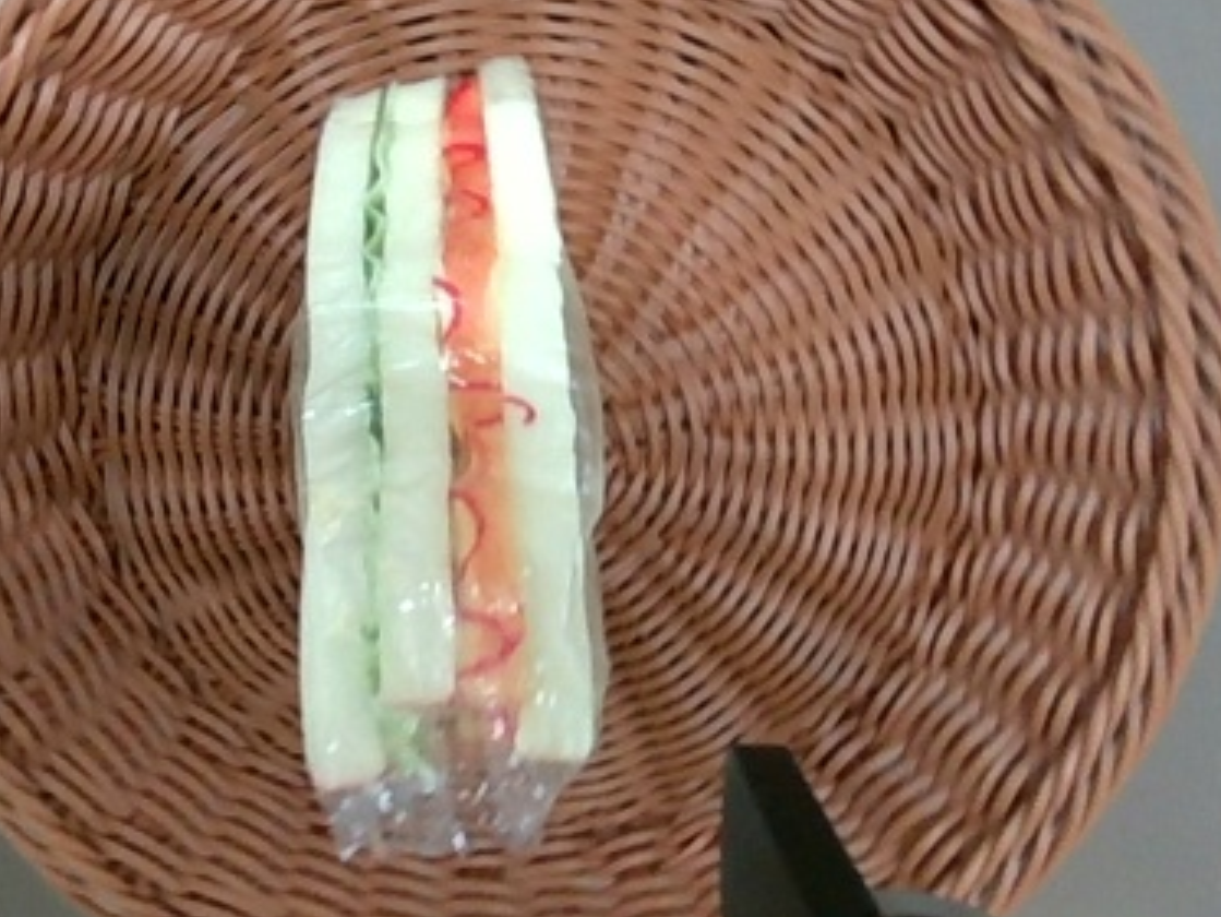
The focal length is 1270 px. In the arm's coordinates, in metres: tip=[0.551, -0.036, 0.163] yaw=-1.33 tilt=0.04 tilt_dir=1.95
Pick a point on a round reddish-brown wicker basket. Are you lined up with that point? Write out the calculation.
Round reddish-brown wicker basket: pixel (892, 234)
Going straight down, the gripper lands at: (385, 646)
Error right in the image: about 0.110 m
Error up in the image: about 0.056 m
Image right, in the arm's axes = (cos(yaw), sin(yaw)) = (cos(-1.33), sin(-1.33)) = (0.238, -0.971)
Image up, in the arm's axes = (-sin(yaw), cos(yaw)) = (0.971, 0.238)
Move = error right * image right + error up * image up = 0.110 * (0.238, -0.971) + 0.056 * (0.971, 0.238) = (0.081, -0.093) m
Target = tip + move = (0.551, -0.036) + (0.081, -0.093) = (0.632, -0.129) m
Distance to move = sqrt(0.081^2 + (-0.093)^2) = 0.123 m
Lined up (within 0.02 m)? 0.123 >= 0.02, so no
